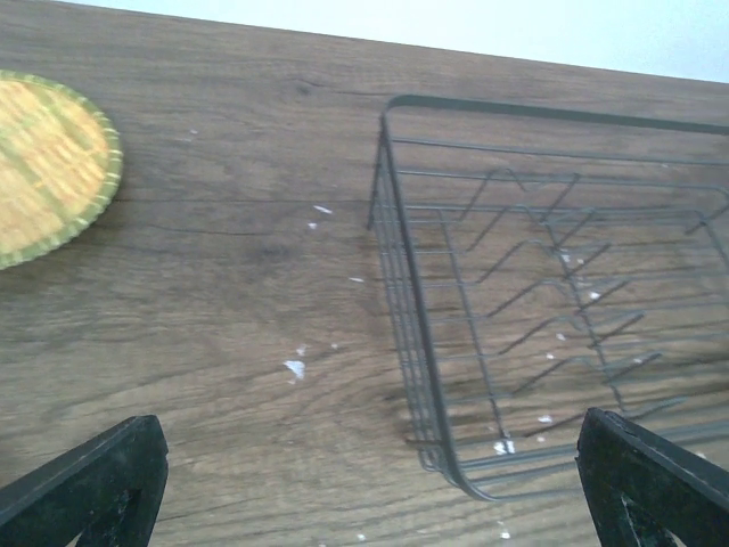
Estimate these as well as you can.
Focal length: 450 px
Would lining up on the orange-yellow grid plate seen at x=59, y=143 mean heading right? No
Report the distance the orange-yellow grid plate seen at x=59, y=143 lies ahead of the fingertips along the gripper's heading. Still 27.9 cm.
